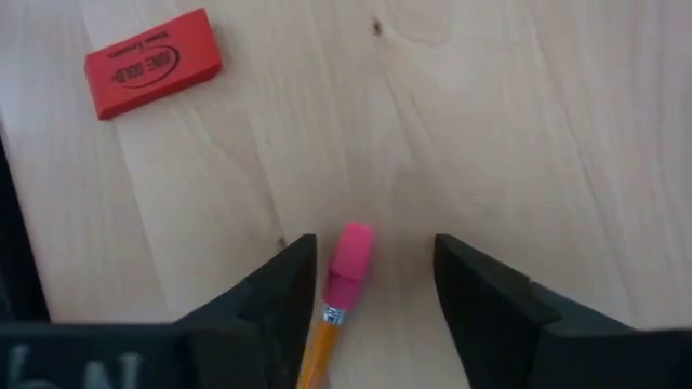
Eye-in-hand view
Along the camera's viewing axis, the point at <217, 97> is 114 mm out.
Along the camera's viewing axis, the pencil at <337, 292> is 105 mm out.
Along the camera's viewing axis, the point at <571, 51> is 100 mm out.
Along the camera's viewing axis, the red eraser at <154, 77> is 112 mm out.
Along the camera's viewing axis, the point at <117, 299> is 119 mm out.
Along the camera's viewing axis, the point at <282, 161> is 111 mm out.
